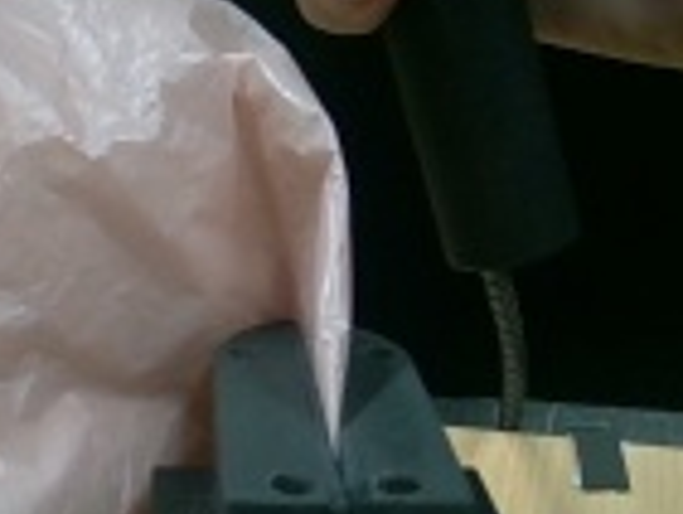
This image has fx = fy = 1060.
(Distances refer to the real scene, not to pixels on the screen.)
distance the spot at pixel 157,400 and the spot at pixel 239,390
3.4cm

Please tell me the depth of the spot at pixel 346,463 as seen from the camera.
8.8cm

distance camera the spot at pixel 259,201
12.5cm

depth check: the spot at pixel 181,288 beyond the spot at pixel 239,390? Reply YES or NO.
YES

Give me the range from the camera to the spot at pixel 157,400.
13.2cm

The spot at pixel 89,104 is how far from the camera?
11.6cm

